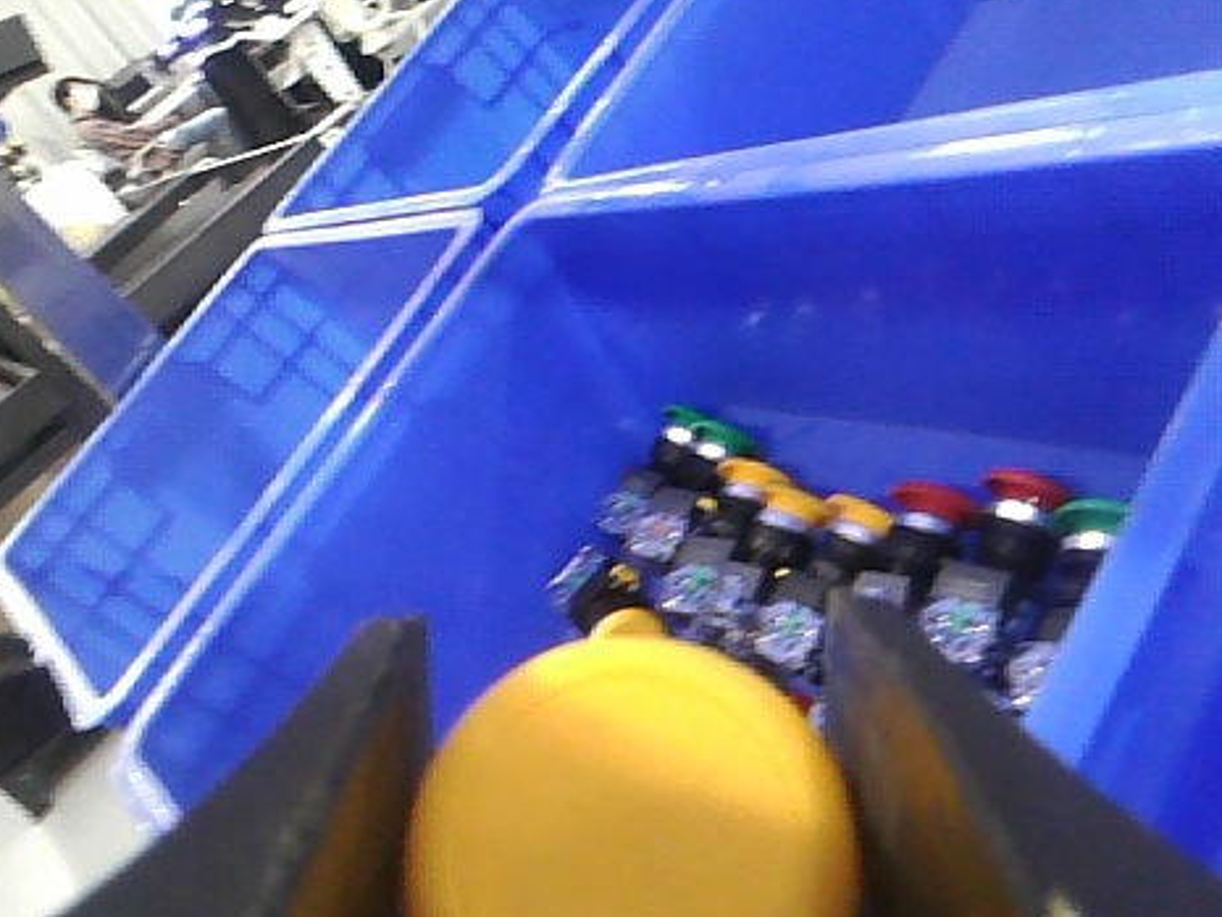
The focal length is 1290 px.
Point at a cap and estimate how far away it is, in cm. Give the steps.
Location: (637, 834)
Opposite edges: (416, 805), (850, 805)
Size in pixels = 850 - 416 = 434 px
True size ≈ 3.5 cm
Depth = focal length × true size / size in pixels = 1290 × 3.5 / 434 = 10.4 cm
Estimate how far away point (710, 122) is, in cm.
71.1
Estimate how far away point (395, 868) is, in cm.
9.8
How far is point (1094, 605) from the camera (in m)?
0.269
